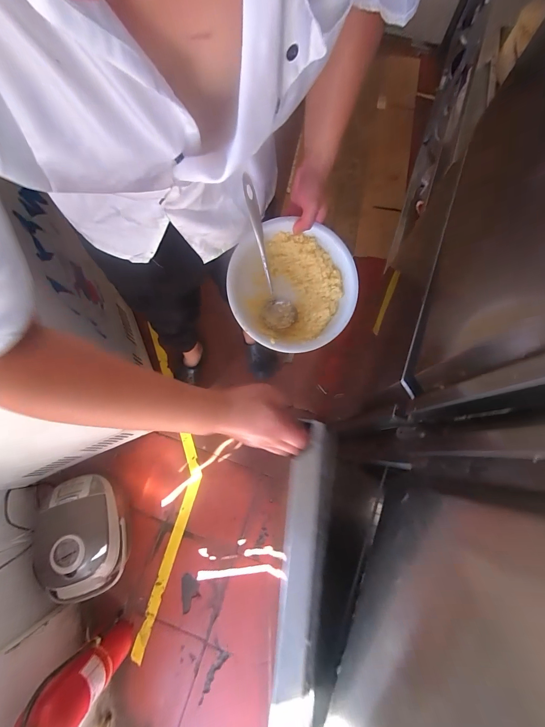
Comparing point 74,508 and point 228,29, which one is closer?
point 228,29

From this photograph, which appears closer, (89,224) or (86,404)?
(86,404)

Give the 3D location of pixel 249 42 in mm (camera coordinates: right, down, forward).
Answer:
(-15, -209, 199)

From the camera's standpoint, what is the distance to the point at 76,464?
3.987ft

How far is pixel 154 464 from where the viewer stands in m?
1.282

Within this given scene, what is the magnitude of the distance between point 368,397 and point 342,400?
12.2 centimetres

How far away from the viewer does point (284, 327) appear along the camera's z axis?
0.604 m

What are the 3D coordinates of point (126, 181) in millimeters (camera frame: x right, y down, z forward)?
(-147, -183, 308)

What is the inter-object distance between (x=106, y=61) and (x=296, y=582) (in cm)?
52.0

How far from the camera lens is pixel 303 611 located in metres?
0.381

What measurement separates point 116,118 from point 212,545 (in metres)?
1.323

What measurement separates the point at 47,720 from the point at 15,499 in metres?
0.640

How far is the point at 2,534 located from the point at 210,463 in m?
0.699

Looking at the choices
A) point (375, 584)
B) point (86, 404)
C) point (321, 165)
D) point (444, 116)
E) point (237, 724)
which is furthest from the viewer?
point (444, 116)

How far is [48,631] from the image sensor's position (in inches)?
38.24

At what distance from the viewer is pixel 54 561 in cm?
95.6

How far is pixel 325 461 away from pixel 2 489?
3.982 feet

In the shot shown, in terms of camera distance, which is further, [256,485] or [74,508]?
[256,485]

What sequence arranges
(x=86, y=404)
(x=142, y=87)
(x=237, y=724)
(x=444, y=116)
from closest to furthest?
(x=142, y=87)
(x=86, y=404)
(x=237, y=724)
(x=444, y=116)

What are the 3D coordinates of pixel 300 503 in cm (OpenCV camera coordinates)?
(3.8, 19.2, 41.9)

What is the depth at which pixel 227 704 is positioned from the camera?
41.98 inches

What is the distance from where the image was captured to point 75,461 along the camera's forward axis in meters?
1.153

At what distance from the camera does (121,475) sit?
1249 mm
